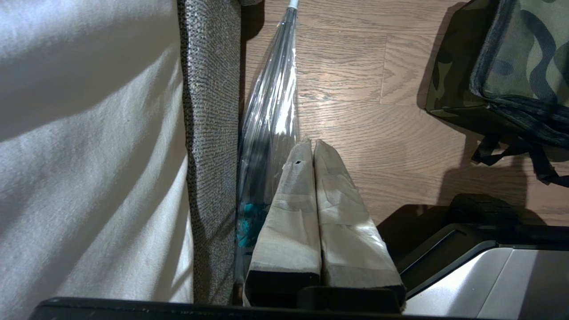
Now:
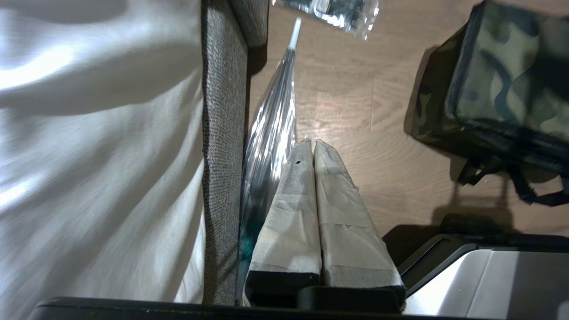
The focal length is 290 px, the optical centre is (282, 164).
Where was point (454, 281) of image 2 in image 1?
[469, 280]
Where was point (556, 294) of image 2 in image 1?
out of view
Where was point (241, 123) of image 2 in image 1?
[235, 99]
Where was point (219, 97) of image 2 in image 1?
[205, 77]
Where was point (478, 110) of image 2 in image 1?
[509, 86]
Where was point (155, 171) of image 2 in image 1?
[114, 197]
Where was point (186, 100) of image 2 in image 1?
[156, 92]
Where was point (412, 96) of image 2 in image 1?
[429, 64]
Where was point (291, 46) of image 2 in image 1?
[292, 5]
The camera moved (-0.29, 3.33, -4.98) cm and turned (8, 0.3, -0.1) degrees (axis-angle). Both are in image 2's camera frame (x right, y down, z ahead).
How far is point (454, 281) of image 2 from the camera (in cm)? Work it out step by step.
Same point in image 1: (469, 280)
Lens distortion: small
Corrected for the turn = (469, 280) rotated by (-8, -0.3, 0.1) degrees = (480, 330)
Disparity in y = 330 − 281 = 49 px
Pixels from centre = 330 − 164 = 166 px
Depth = (focal length × move down − pixels from centre × move ahead) ÷ disparity = (290 × 3.33 − 166 × (-4.98)) ÷ 49 = (965.7 − (-826.68)) ÷ 49 = 1792.38 ÷ 49 = 36.6 cm
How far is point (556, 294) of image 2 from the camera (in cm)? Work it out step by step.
Same point in image 1: out of view, so can't triangulate
Depth by eye ≈ 36.4 cm
